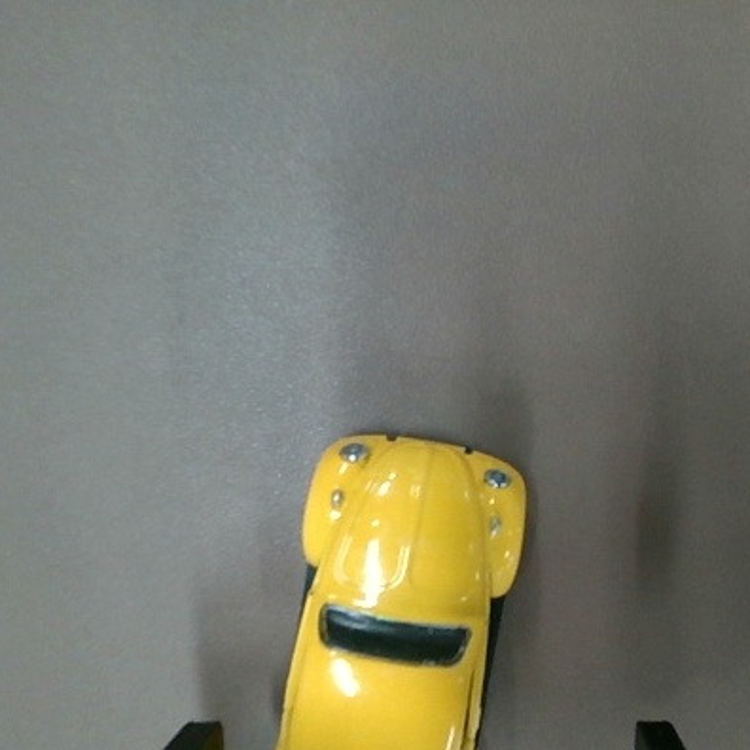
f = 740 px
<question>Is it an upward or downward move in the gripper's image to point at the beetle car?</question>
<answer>up</answer>
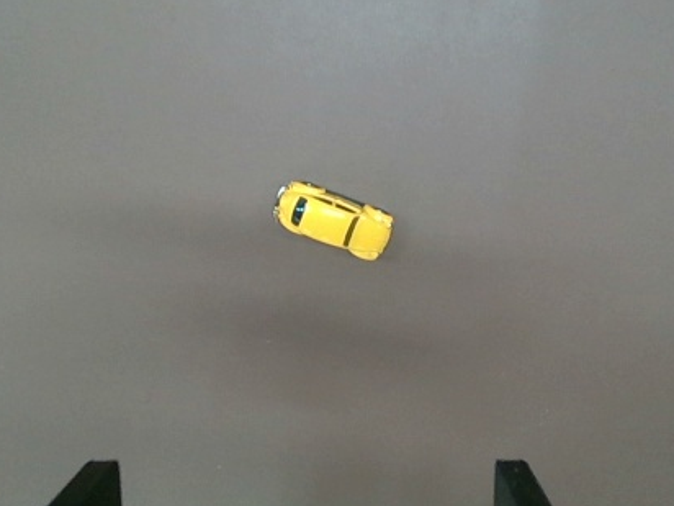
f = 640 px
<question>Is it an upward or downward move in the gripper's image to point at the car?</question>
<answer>up</answer>
